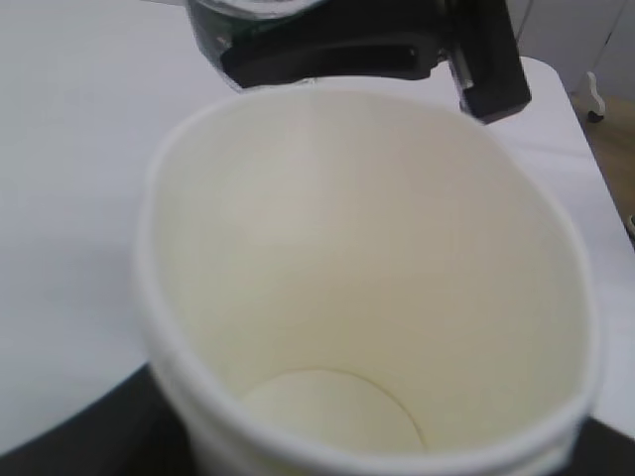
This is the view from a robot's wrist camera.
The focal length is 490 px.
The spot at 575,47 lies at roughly 1657 mm from the camera.
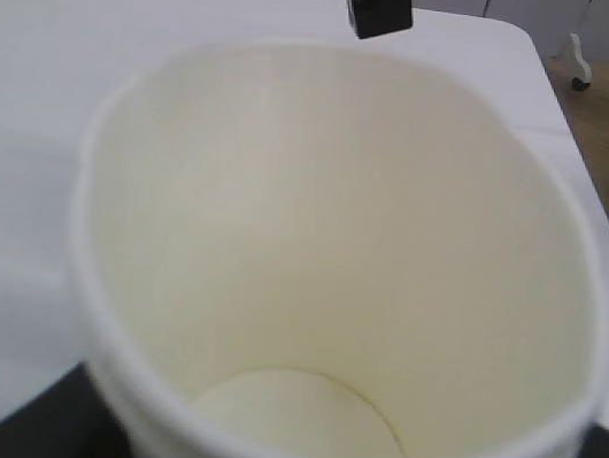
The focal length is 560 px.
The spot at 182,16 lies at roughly 418 mm from the camera.
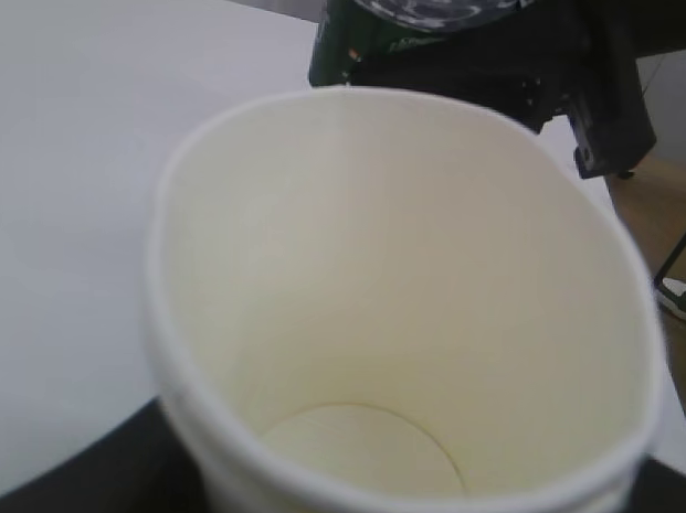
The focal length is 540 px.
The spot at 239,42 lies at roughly 442 mm from the camera.
